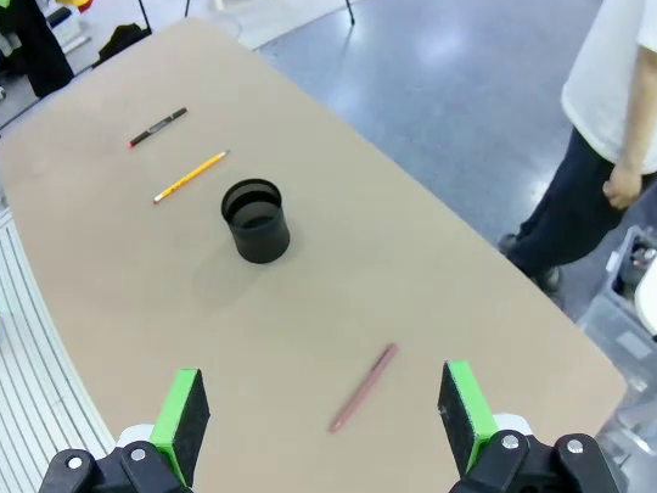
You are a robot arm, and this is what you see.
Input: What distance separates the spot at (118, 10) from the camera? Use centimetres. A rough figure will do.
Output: It's 270 centimetres away.
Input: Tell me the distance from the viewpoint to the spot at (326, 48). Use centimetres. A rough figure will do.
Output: Somewhere near 235 centimetres.
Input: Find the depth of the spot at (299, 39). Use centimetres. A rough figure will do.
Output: It's about 239 centimetres away.
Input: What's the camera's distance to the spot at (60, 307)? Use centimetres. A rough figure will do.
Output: Maybe 61 centimetres.
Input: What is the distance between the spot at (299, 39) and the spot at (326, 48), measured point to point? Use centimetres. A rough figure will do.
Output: Around 18 centimetres.
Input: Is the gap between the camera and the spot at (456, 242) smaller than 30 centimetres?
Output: no
